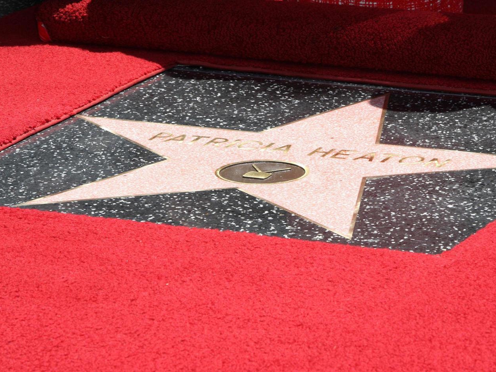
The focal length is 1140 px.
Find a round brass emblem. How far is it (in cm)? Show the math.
Location: (261, 172)
Edge pixels: (215, 172), (307, 171)
Span in pixels = √((307 - 215)² + (172 - 171)²) = 92 px
Actual span ≈ 13.8 cm
Depth = focal length × actual span / span in pixels = 1140 × 13.8 / 92 = 171.0 cm
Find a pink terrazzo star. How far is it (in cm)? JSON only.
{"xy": [297, 144], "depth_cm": 182.8}
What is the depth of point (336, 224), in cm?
154.9
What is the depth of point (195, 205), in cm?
161.3
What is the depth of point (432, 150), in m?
1.793
